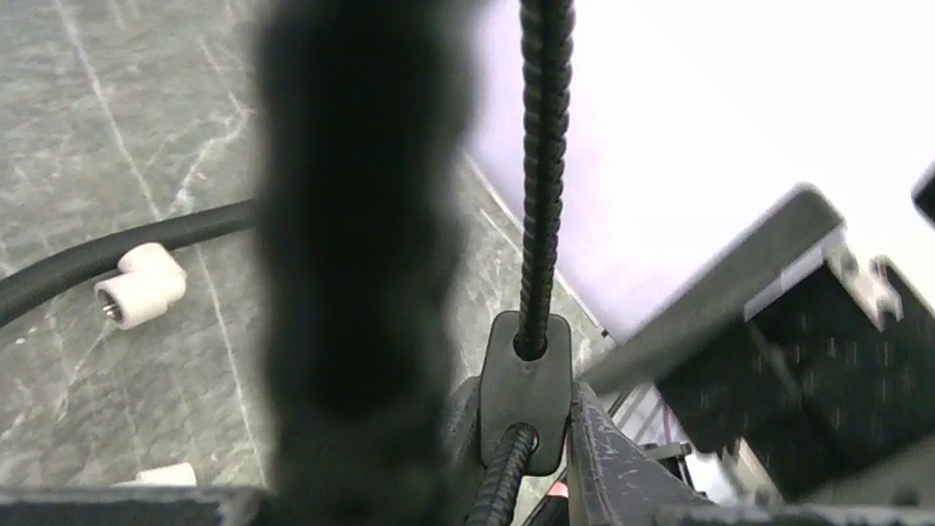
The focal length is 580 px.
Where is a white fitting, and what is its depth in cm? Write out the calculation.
Position in the image: (137, 295)
Endpoints: (119, 262), (162, 312)
Size in pixels = √((162 - 119)² + (312 - 262)²) = 66 px
Real size ≈ 4.9 cm
Depth = focal length · real size / size in pixels = 580 · 4.9 / 66 = 43.1 cm
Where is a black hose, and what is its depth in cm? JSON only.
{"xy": [58, 273], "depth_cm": 40.2}
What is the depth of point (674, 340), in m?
0.198
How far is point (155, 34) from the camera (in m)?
0.568
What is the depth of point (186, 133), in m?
0.539
